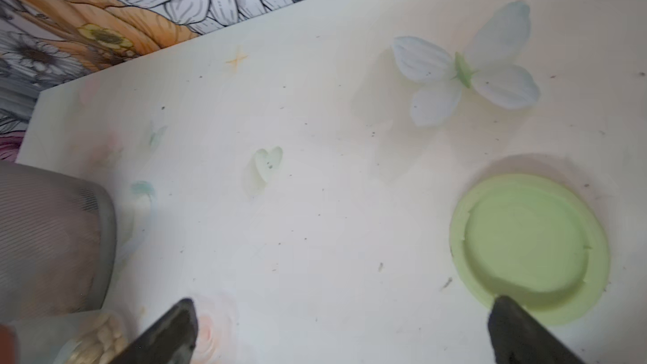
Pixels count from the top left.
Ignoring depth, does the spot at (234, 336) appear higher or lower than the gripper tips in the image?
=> lower
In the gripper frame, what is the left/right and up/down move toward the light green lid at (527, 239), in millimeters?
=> 110 mm right, then 43 mm down
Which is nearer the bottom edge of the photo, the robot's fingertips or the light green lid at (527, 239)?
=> the robot's fingertips
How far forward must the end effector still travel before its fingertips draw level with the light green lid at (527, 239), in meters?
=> approx. 0.075 m
